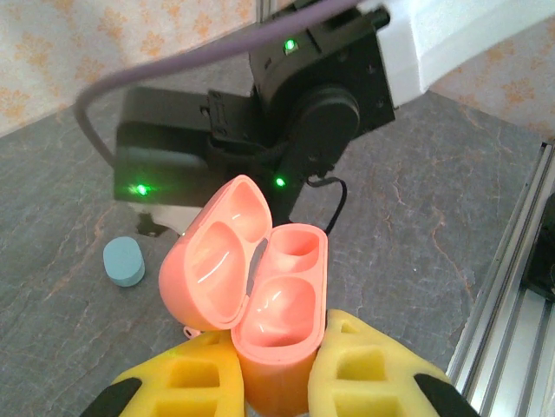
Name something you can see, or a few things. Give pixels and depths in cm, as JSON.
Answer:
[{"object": "open coral-pink charging case", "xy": [279, 326], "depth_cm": 8.1}, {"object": "teal oval case", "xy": [124, 261], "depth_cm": 38.7}]

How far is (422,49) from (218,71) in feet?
2.02

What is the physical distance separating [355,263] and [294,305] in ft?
1.18

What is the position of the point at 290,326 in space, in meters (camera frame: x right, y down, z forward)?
(0.004, 0.028, 0.081)

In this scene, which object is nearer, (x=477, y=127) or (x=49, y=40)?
(x=49, y=40)

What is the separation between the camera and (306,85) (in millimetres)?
160

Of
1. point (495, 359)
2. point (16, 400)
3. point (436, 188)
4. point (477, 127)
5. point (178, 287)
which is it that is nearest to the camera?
point (178, 287)

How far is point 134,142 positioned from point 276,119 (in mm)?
75

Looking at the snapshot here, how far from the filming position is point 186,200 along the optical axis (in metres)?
0.20

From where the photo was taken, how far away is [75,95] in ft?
2.04

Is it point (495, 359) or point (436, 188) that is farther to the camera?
point (436, 188)

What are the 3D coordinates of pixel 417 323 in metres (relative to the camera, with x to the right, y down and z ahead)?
(0.163, 0.129, 0.384)

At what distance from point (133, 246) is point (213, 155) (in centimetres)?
26.0

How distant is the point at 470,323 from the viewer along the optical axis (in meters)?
0.39

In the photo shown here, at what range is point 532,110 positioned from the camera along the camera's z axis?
66.1 centimetres

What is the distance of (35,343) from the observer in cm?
34.7

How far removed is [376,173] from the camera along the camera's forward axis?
1.766 feet

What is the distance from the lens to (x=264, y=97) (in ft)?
0.58
